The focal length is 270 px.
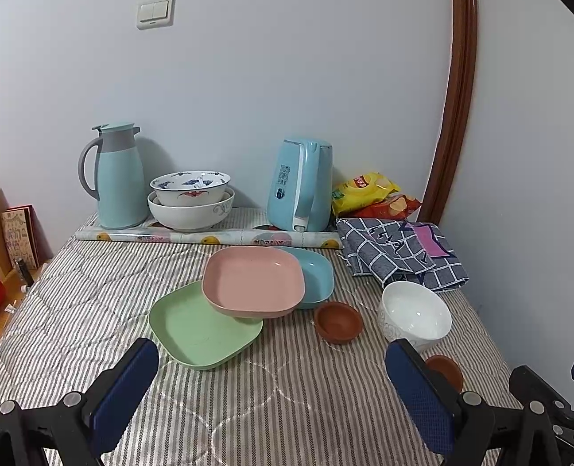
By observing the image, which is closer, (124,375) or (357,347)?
(124,375)

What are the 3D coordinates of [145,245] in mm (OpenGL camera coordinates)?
(-292, -20, -511)

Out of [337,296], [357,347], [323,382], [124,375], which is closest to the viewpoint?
[124,375]

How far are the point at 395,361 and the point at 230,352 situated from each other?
275 millimetres

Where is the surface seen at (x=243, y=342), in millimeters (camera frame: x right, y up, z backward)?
(-58, -145, -338)

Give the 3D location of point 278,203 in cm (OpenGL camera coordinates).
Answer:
(-1.8, 6.5, -59.1)

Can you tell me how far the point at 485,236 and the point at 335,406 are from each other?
57.4 centimetres

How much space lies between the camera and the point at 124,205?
53.4cm

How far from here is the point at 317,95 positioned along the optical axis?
612 millimetres

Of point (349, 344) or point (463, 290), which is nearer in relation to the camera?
point (349, 344)

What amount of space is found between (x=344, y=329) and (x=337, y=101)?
0.537 metres

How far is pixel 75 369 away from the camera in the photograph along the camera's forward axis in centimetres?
24.7

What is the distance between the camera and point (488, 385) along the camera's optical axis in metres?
0.296

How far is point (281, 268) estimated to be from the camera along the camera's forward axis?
42.3 centimetres

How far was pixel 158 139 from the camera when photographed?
602mm

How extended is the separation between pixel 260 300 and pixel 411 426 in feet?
0.892

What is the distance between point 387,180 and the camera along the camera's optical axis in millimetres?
638

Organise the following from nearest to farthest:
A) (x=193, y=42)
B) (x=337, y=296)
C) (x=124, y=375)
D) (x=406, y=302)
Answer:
(x=124, y=375), (x=406, y=302), (x=337, y=296), (x=193, y=42)

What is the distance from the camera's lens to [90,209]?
2.118 feet

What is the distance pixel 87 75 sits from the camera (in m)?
0.474

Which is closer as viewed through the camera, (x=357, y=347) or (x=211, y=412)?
(x=211, y=412)

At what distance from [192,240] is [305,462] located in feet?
1.452

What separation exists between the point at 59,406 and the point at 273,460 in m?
0.251
